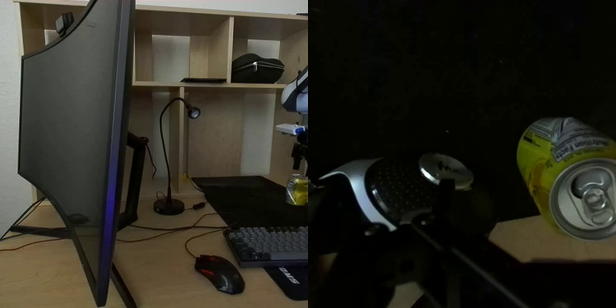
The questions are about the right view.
| range to the silver badge at (444, 166) | 250 millimetres |
| range to the can at (573, 171) | 178 millimetres |
| range to pixel (549, 170) | 190 millimetres |
